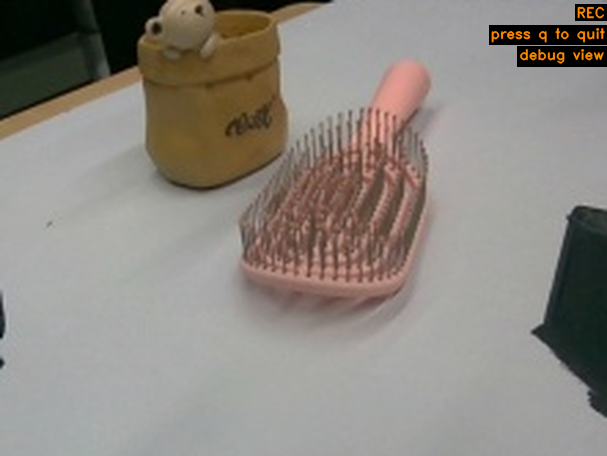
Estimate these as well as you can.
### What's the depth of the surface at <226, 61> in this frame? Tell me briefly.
30.2 centimetres.

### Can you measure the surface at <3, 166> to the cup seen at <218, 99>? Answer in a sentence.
My estimate is 17.8 centimetres.

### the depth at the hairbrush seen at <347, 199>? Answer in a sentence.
Its depth is about 26.8 centimetres.

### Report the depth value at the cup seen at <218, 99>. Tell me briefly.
Depth: 30.8 centimetres.

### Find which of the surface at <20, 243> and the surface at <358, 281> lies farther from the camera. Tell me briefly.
The surface at <20, 243>, by depth.

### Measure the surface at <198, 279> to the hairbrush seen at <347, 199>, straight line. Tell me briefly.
About 7.5 centimetres, straight-line.

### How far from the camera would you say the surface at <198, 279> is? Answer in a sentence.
It's roughly 26.4 centimetres from the lens.

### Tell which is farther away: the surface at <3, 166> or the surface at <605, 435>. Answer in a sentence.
The surface at <3, 166> is the more distant one.

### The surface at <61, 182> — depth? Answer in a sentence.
It's roughly 35.6 centimetres from the lens.

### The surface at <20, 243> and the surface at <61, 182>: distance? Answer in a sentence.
My estimate is 6.7 centimetres.

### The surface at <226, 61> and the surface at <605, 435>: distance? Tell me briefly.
Just about 22.6 centimetres.

